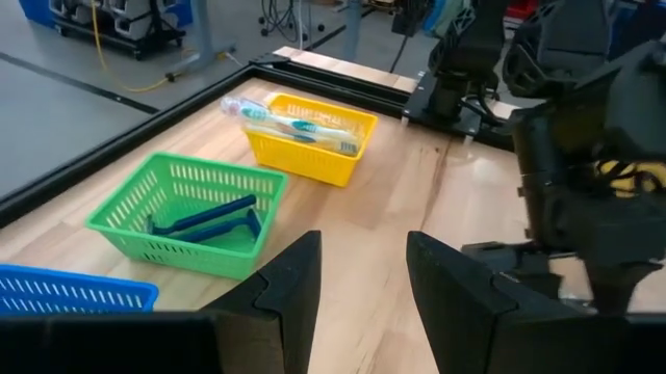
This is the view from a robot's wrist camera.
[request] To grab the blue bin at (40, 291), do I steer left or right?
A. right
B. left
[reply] B. left
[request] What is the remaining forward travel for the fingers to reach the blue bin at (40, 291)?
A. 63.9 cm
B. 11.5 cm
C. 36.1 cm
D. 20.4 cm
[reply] B. 11.5 cm
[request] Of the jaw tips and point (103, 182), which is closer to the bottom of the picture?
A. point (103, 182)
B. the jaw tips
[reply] B. the jaw tips
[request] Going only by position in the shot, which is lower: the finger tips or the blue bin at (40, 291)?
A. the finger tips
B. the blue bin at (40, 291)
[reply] B. the blue bin at (40, 291)
